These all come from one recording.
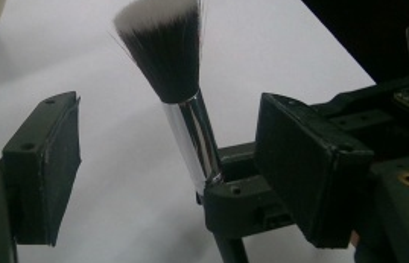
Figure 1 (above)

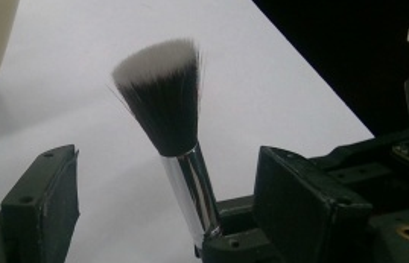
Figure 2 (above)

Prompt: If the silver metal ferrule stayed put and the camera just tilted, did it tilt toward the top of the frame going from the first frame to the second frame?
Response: yes

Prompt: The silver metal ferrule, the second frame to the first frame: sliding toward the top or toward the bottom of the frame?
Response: toward the top

